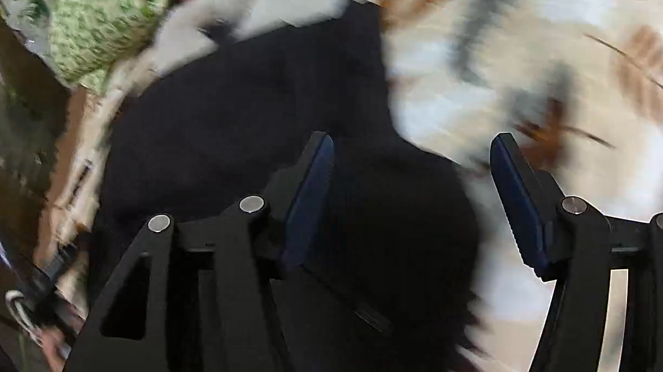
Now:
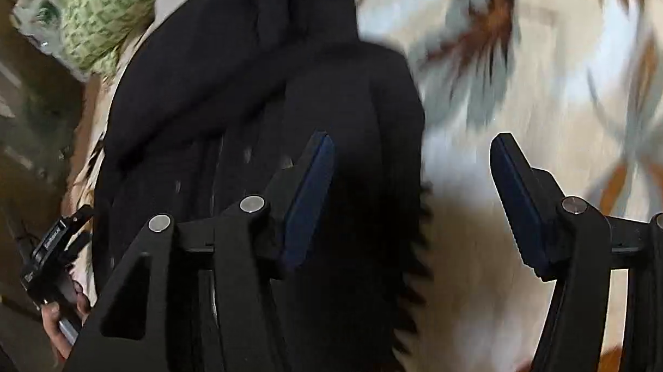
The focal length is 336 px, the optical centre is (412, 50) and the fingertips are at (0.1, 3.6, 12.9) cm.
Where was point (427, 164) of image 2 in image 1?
[480, 276]
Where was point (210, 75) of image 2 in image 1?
[232, 154]
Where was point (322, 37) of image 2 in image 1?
[362, 133]
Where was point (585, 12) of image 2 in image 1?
[629, 131]
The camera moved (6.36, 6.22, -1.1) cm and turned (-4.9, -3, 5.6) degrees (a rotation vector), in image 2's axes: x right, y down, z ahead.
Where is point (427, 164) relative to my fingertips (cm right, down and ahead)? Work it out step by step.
Match in image 1: (480, 276)
Lens distortion: too large to triangulate
Depth ≈ 22.8 cm
Right of the camera ≈ 1.1 cm
Down from the camera ≈ 8.1 cm
From the fingertips = (right, down, depth) − fingertips = (1.1, 8.1, 22.8) − (0.1, 3.6, 12.9) = (1.0, 4.5, 9.9) cm
Between the fingers? no
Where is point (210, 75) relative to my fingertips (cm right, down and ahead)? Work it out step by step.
Match in image 1: (232, 154)
Lens distortion: too large to triangulate
Depth ≈ 30.0 cm
Right of the camera ≈ -20.7 cm
Down from the camera ≈ 2.7 cm
From the fingertips = (right, down, depth) − fingertips = (-20.7, 2.7, 30.0) − (0.1, 3.6, 12.9) = (-20.8, -0.9, 17.1) cm
Between the fingers? no
